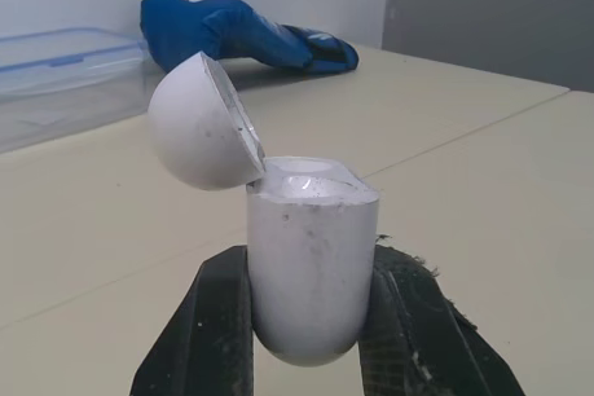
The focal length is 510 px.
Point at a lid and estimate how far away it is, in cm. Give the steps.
Pixel: (205, 140)
Opposite edges: (172, 71), (227, 186)
Span in the image = √((227 − 172)² + (186 − 71)²) = 127 px
Physical span ≈ 1.9 cm
Depth = focal length × physical span ÷ span in the image = 510 × 1.9 ÷ 127 = 7.6 cm
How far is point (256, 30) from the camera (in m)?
0.552
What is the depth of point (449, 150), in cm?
43.1
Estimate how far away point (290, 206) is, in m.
0.071
